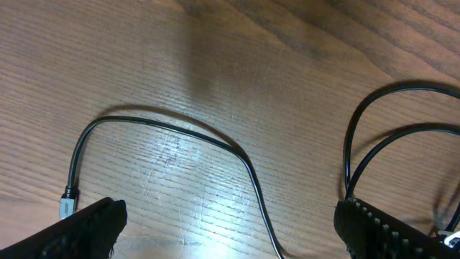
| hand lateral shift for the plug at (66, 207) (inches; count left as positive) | 5.4 |
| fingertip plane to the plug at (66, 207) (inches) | 2.9 |
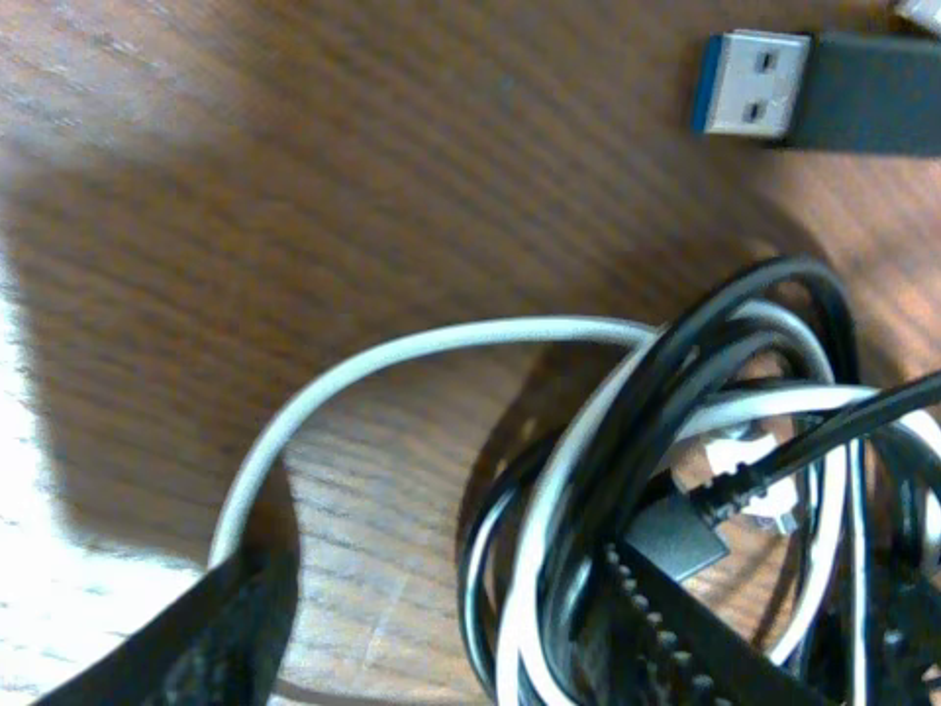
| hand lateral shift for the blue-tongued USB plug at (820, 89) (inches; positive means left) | -2.1 |
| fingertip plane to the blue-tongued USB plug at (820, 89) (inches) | 0.8 |
